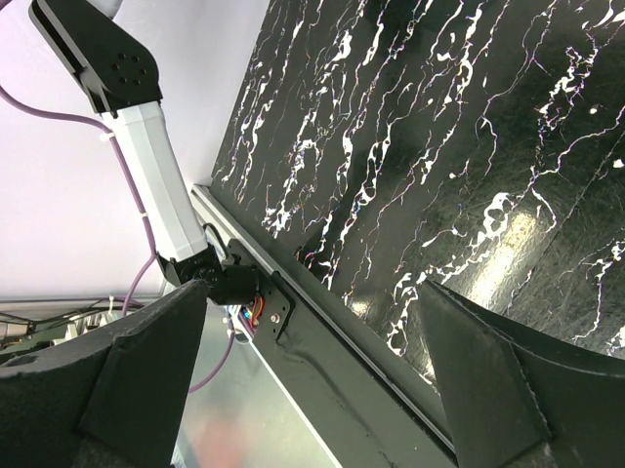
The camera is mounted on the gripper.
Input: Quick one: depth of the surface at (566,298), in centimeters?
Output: ~30.9 cm
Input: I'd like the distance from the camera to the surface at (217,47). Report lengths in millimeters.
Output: ~692 mm
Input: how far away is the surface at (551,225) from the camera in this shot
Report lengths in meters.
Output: ~0.321 m
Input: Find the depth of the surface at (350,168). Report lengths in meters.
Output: ~0.493 m
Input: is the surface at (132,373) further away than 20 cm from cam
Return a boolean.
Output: False
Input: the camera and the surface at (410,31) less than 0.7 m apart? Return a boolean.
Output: True
